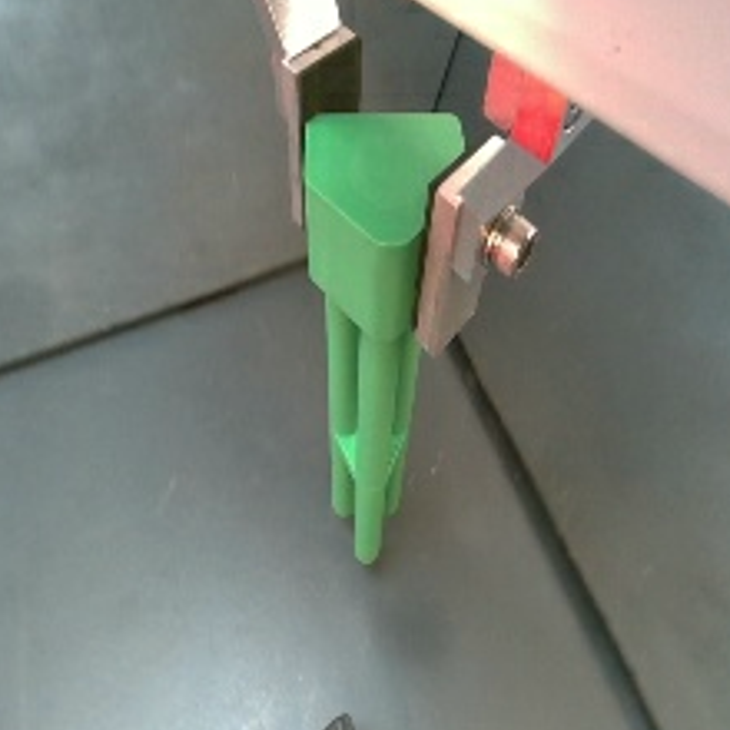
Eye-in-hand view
sensor-to-surface at (137,575) distance: 25 cm
the surface at (61,154) z distance from camera: 29 cm
distance between the surface at (688,194) and the surface at (316,296): 20 cm
est. distance the surface at (61,154) to the surface at (137,575): 18 cm
distance the surface at (350,8) to the surface at (58,652): 31 cm
estimated depth of the surface at (688,194): 24 cm
